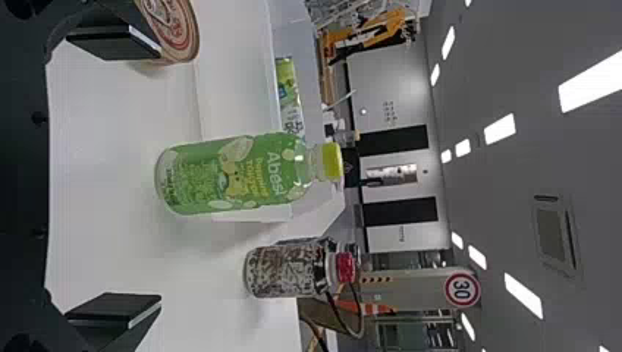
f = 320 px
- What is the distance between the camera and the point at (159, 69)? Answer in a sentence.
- I'd estimate 0.3 m.
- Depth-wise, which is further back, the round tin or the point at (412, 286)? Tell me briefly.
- The point at (412, 286).
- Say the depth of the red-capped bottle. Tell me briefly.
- Roughly 0.4 m.
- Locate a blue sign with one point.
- I can't answer that: there isn't a blue sign in the photo.
